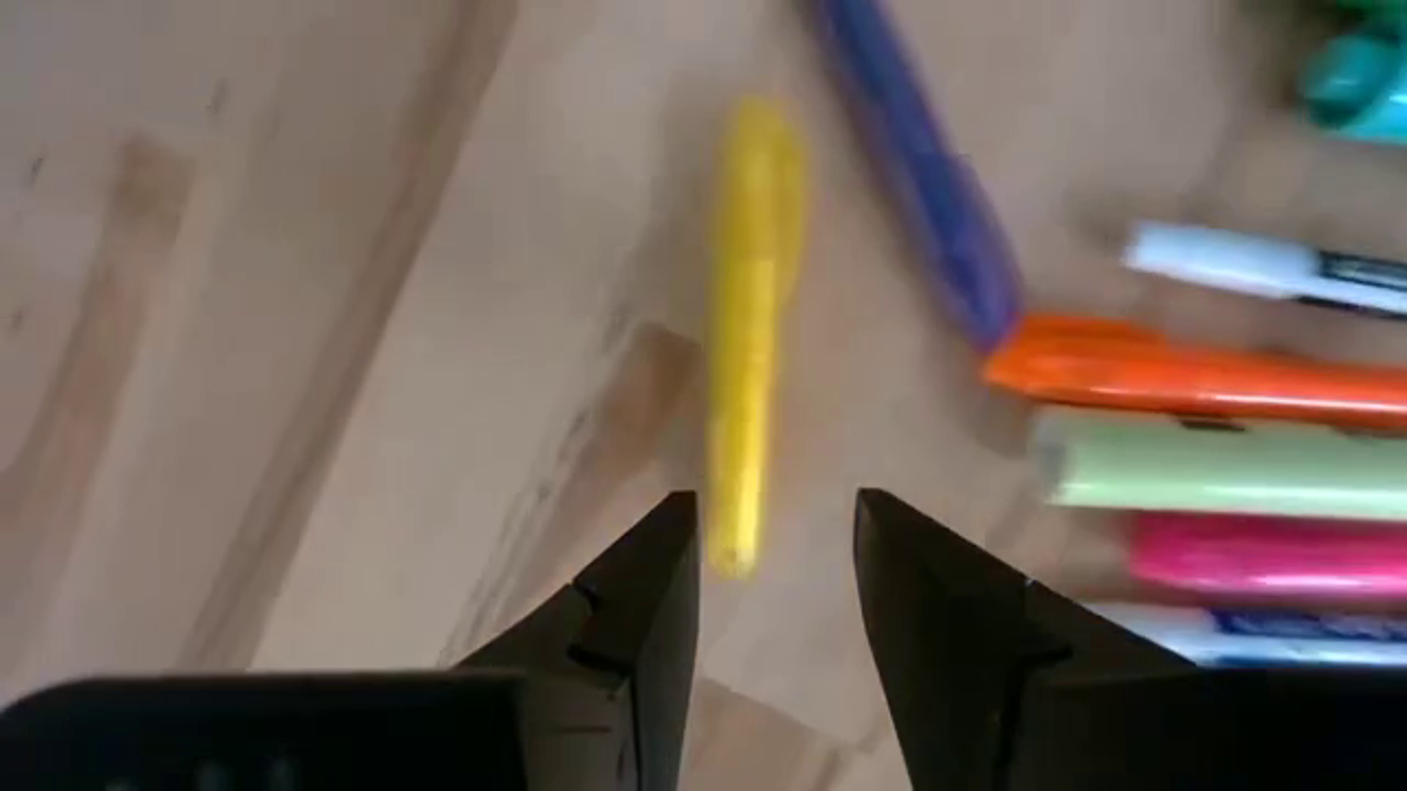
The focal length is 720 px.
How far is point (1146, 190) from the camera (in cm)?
13.4
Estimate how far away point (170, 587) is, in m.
0.16
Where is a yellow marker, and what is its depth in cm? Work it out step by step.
Pixel: (763, 157)
Opposite edges: (733, 576), (770, 103)
Apparent size = sqrt((770 - 733)^2 + (576 - 103)^2) = 474 px
Real size ≈ 9.2 cm
Depth = focal length * real size / apparent size = 720 * 9.2 / 474 = 14.0 cm
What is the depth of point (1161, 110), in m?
0.13
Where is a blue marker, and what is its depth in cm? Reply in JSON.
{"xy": [939, 196], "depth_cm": 12.7}
